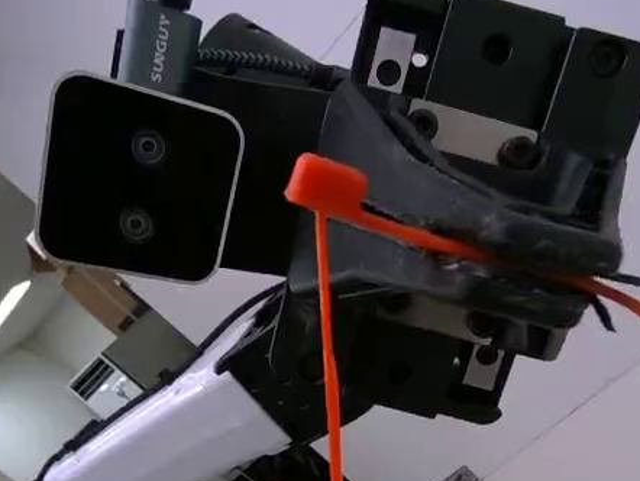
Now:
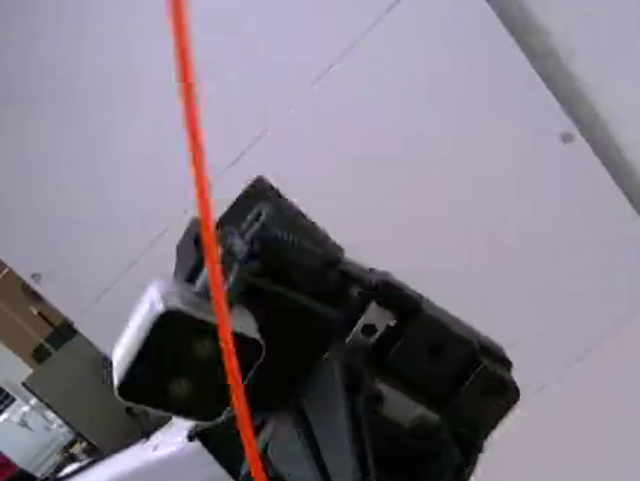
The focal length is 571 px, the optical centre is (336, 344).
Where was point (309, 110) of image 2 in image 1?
hidden
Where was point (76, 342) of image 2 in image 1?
[151, 313]
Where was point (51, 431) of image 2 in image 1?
hidden
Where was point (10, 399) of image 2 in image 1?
[109, 370]
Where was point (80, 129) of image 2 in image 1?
hidden
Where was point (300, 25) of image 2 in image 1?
out of view
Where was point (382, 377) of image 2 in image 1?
moved
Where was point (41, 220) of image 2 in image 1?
hidden
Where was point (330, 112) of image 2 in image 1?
hidden
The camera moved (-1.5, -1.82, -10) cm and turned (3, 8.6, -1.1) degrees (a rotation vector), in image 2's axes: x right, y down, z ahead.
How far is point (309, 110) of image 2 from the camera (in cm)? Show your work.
In image 1: hidden, so can't triangulate
Depth by eye ≈ 80.7 cm
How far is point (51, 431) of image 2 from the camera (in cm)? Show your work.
In image 1: hidden, so can't triangulate
Depth by eye ≈ 531.1 cm
